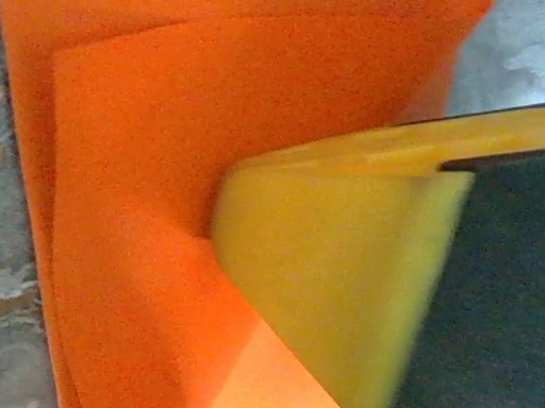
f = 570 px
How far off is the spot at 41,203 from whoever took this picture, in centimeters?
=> Approximately 7.1 cm.
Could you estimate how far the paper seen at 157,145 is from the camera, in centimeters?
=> I'd say 8.1 cm.
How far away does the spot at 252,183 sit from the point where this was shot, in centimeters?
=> The depth is 8.4 cm.
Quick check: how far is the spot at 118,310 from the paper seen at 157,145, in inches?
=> ~1.0 in
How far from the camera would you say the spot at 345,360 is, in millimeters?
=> Estimated at 73 mm.
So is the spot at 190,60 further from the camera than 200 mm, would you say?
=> no
